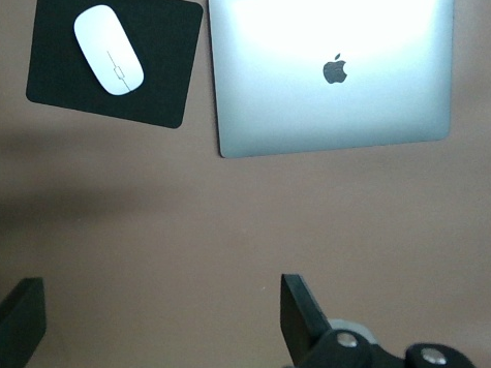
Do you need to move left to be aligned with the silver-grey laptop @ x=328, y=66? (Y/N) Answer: N.
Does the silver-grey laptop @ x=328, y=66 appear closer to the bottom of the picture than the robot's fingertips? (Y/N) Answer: N.
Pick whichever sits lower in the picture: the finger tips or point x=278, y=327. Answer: Point x=278, y=327.
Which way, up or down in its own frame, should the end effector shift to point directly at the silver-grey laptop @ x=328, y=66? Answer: Up.
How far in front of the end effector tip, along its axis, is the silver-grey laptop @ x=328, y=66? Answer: 35.5 centimeters.
